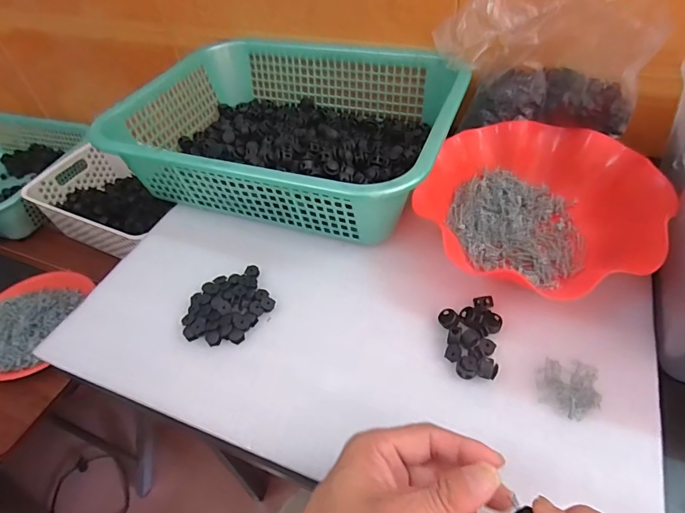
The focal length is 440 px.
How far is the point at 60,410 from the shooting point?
1050 millimetres

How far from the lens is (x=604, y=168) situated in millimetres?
449

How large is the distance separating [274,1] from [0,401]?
68.8 cm

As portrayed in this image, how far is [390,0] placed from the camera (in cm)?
55.1

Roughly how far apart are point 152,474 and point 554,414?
101.1 cm

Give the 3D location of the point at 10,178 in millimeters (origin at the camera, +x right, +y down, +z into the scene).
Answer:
(-764, -179, 1010)

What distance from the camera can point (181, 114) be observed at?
1.996ft

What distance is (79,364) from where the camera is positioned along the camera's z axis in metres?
0.438

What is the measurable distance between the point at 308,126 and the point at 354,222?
0.223 metres

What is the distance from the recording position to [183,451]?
1.059 metres

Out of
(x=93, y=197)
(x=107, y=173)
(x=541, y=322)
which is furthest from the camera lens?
(x=107, y=173)

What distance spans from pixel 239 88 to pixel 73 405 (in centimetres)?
88.0

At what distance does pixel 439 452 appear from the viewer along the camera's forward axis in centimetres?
26.3

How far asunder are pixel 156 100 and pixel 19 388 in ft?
1.506

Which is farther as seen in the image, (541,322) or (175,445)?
(175,445)

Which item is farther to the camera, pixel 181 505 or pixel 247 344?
pixel 181 505

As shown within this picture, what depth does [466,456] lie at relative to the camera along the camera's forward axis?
25.8 cm

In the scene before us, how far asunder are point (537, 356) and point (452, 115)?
250 mm

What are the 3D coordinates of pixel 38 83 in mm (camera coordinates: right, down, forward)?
(-796, -453, 1150)

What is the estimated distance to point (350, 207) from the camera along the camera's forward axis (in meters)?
0.417

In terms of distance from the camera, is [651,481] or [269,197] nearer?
[651,481]

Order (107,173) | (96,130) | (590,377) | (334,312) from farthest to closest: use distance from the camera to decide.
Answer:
(107,173) > (96,130) > (334,312) > (590,377)

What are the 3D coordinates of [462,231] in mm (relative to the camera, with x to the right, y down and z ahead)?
(121, -25, 445)
